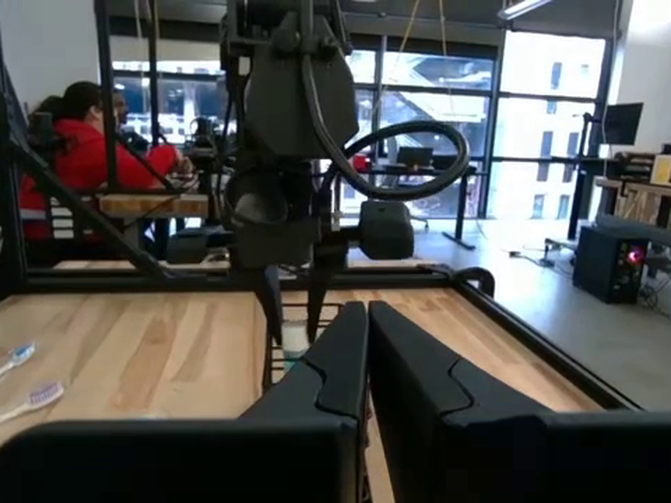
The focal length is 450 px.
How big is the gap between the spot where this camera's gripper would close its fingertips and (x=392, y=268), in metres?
0.740

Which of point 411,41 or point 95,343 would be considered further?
point 411,41

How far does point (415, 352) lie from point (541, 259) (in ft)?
13.526

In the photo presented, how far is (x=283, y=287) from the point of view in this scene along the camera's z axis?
75.4cm

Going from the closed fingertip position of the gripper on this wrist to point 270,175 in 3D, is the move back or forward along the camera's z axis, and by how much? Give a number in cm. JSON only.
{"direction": "forward", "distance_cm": 18.0}

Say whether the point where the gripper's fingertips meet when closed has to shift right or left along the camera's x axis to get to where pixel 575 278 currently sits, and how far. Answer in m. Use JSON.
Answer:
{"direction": "right", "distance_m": 1.751}

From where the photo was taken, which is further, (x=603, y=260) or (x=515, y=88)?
(x=515, y=88)

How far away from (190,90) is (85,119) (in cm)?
212.6

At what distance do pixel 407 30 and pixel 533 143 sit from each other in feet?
5.923

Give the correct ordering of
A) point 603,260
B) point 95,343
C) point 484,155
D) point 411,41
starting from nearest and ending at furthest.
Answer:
point 95,343 → point 603,260 → point 411,41 → point 484,155

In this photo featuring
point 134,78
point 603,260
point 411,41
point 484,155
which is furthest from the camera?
point 484,155

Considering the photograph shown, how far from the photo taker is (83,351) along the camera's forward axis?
527mm

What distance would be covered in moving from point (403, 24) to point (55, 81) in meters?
3.089

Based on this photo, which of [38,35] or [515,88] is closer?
[38,35]

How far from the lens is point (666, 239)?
9.539ft

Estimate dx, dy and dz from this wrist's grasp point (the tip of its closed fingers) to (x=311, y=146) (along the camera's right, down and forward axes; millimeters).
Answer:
(-23, -76, 145)

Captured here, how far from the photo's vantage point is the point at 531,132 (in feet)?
15.845

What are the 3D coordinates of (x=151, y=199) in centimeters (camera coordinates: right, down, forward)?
(-66.8, -19.1, 164.6)

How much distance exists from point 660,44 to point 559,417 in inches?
232.52

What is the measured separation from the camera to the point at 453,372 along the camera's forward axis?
0.070m

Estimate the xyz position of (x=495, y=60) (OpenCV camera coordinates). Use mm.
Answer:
(1615, -1928, 4584)

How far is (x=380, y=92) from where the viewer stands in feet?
14.781

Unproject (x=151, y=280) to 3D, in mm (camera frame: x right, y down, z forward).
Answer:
(-295, 46, 728)

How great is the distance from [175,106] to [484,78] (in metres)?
3.030

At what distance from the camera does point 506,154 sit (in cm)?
486.6

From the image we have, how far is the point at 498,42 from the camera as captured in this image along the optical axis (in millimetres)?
4544

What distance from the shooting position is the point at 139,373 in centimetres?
48.6
